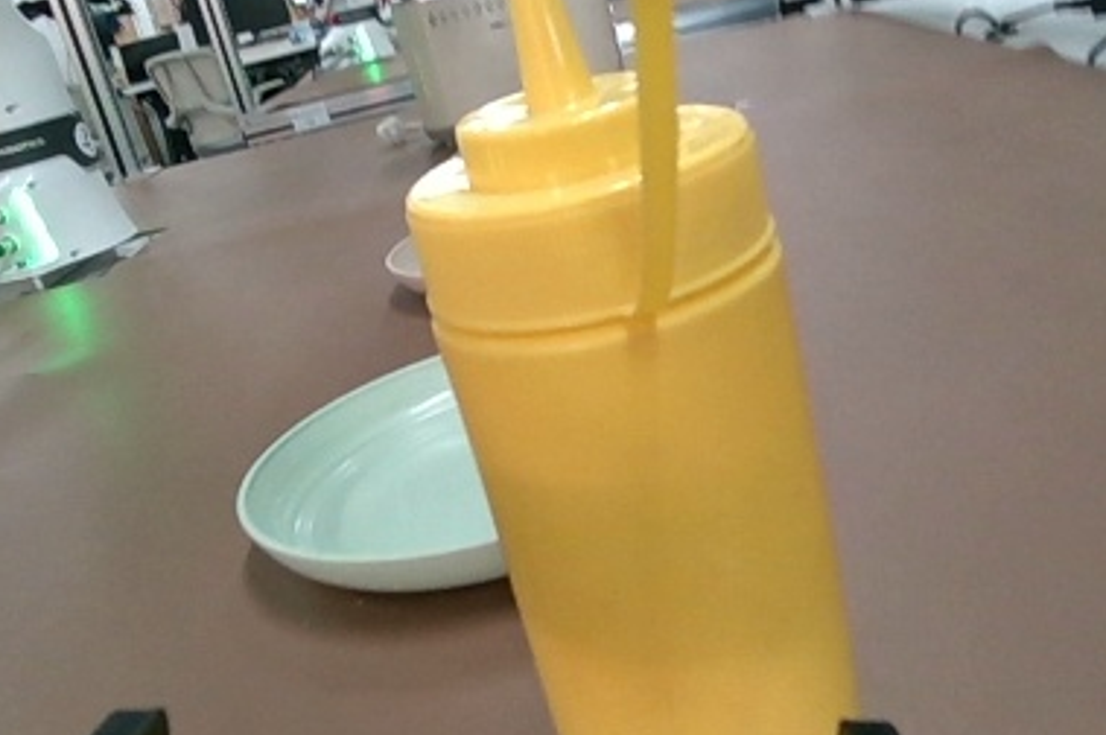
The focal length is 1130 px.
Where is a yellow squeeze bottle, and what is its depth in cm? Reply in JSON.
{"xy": [596, 237], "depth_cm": 16.9}
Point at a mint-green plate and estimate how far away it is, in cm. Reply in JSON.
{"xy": [363, 500], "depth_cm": 46.0}
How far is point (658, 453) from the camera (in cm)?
18.2
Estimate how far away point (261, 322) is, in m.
0.781
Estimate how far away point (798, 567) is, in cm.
20.2
